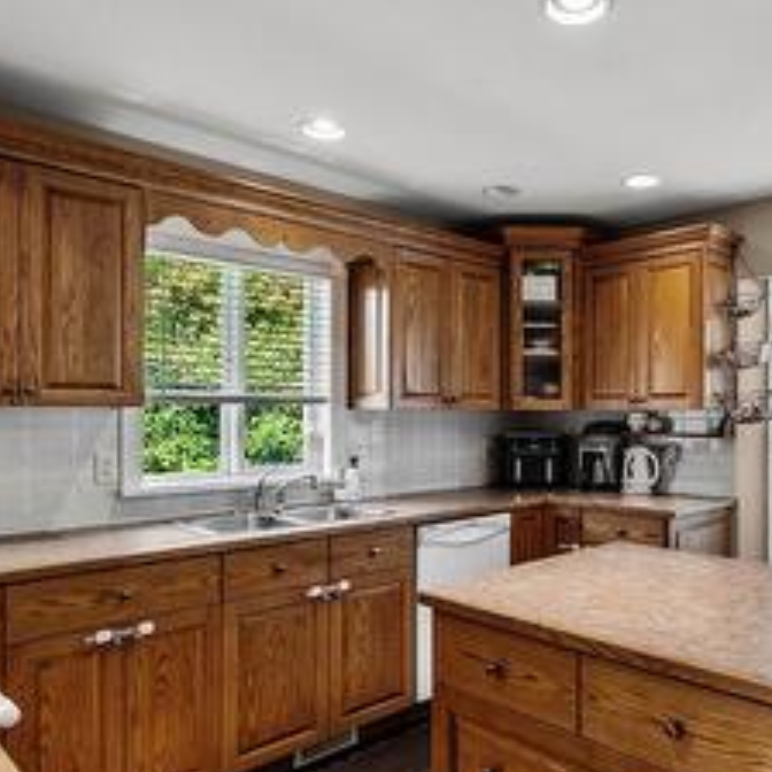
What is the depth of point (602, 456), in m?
4.191
